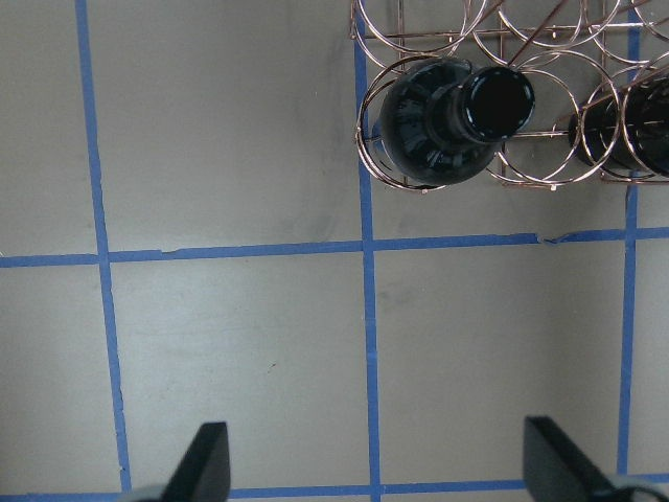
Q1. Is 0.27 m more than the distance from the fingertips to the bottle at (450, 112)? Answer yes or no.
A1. yes

